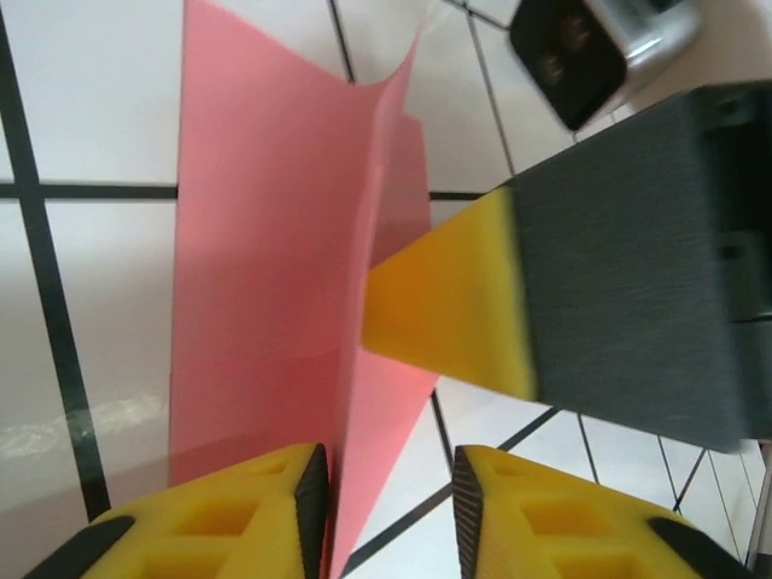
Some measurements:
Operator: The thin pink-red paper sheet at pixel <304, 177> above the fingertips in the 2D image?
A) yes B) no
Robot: A
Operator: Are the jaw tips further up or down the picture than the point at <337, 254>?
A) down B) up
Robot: A
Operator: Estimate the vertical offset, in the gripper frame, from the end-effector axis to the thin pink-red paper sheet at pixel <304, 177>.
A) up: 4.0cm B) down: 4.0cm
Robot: A
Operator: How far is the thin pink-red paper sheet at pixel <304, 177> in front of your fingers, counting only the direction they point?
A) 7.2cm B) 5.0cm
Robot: A
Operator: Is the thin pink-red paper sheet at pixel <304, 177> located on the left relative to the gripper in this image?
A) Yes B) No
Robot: A
